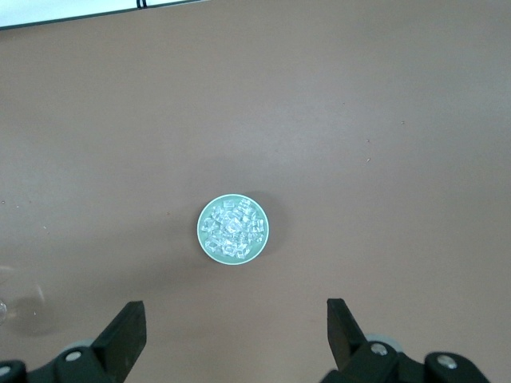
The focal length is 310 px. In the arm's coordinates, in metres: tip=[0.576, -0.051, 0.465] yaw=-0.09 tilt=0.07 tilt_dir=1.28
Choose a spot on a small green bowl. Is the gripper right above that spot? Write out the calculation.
Small green bowl: pixel (258, 247)
Spot straight below the gripper: (246, 212)
Offset right in the picture ≈ 0.021 m
Offset up in the picture ≈ -0.065 m
Picture right, in the arm's axes = (cos(yaw), sin(yaw)) = (cos(-0.09), sin(-0.09)) = (0.996, -0.090)
Picture up, in the arm's axes = (-sin(yaw), cos(yaw)) = (0.090, 0.996)
Move = offset right × picture right + offset up × picture up = 0.021 × (0.996, -0.090) + (-0.065) × (0.090, 0.996) = (0.015, -0.067) m
Goal = tip + move = (0.576, -0.051) + (0.015, -0.067) = (0.591, -0.118) m
Length of the move = √(0.015² + (-0.067)²) = 0.069 m
Lined up (within 0.02 m)? 0.069 ≥ 0.02, so no
